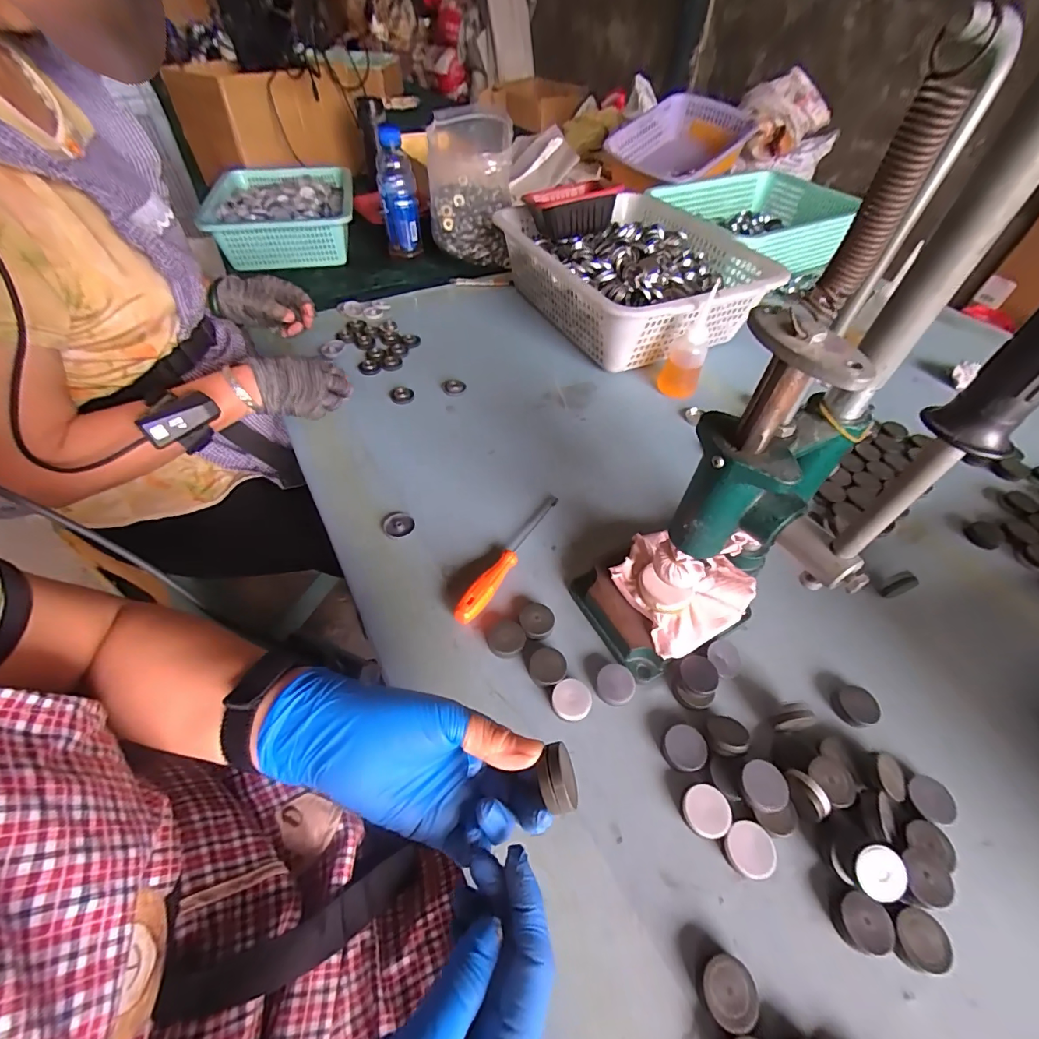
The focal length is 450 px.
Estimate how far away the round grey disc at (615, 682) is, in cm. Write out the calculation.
Opposite edges: (615, 663), (615, 706)
True size across the line of sight ~ 3.8 cm
Apparent size = 706 - 663 = 43 px
Distance from the camera = focal length * true size / apparent size = 450 * 3.8 / 43 = 39.8 cm
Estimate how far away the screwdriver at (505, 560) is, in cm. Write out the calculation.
Opposite edges: (553, 496), (458, 622)
True size across the line of sight ~ 16.5 cm
Apparent size = sqrt((553 - 458)**2 + (622 - 496)**2) = 158 px
Distance from the camera = focal length * true size / apparent size = 450 * 16.5 / 158 = 47.0 cm
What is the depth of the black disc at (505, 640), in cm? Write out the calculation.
Opposite edges: (484, 637), (526, 637)
True size across the line of sight ~ 3.8 cm
Apparent size = 526 - 484 = 42 px
Distance from the camera = focal length * true size / apparent size = 450 * 3.8 / 42 = 40.7 cm
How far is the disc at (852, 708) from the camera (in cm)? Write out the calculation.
Opposite edges: (830, 705), (879, 705)
True size across the line of sight ~ 4.3 cm
Apparent size = 879 - 830 = 49 px
Distance from the camera = focal length * true size / apparent size = 450 * 4.3 / 49 = 39.5 cm
